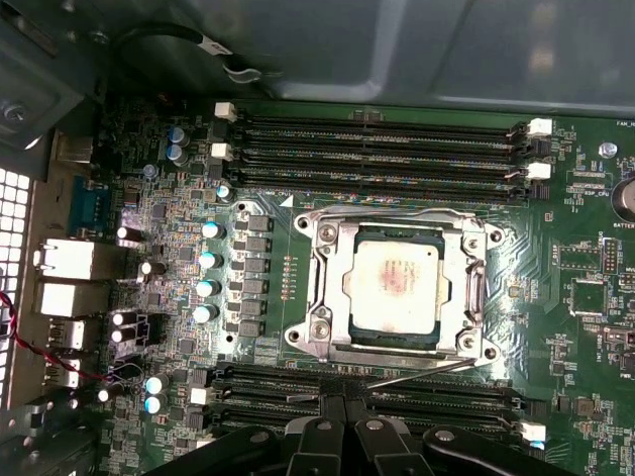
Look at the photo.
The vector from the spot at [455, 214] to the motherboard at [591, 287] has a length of 73 mm.
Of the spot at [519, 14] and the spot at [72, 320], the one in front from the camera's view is the spot at [519, 14].
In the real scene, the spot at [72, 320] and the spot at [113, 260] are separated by 34 mm, point to point.
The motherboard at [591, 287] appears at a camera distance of 189 mm.
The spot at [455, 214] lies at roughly 193 mm from the camera.
